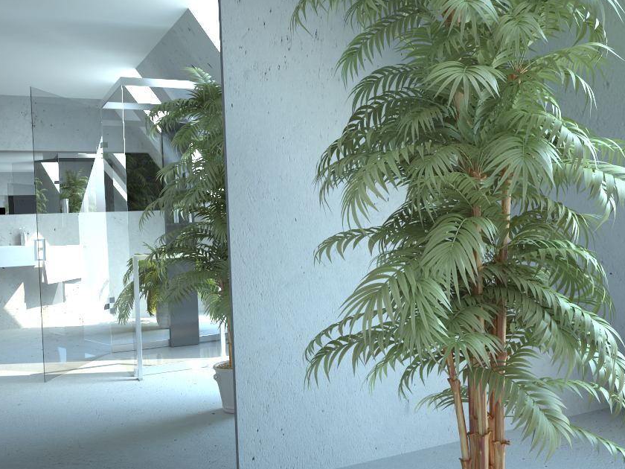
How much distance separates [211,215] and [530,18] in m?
1.51

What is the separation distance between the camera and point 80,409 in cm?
240

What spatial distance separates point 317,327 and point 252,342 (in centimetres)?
29

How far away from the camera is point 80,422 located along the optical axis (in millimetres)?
2405

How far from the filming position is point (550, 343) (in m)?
1.58

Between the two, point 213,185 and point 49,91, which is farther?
point 213,185

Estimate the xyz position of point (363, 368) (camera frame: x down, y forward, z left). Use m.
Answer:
(0.59, 2.90, -0.22)

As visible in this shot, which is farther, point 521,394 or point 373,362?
point 373,362

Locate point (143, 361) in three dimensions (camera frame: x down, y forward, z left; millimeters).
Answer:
(480, 2501, 638)

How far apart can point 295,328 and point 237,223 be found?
1.66ft

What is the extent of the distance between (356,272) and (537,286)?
126cm

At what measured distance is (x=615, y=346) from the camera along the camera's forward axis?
5.05 feet

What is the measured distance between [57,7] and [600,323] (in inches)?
80.8

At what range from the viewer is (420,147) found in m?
1.60

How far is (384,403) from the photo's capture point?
294cm

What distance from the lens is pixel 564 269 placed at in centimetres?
174

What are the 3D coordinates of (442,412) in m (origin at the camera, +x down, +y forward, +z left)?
(0.83, 3.08, -0.61)

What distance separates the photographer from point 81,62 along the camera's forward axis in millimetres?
2394

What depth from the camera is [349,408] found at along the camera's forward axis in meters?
2.86

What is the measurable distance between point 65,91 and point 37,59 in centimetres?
14

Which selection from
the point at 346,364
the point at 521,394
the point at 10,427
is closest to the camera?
the point at 521,394

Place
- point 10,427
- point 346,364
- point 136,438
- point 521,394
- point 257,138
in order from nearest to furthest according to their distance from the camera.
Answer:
point 521,394 → point 10,427 → point 136,438 → point 257,138 → point 346,364

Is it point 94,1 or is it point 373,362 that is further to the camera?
point 373,362
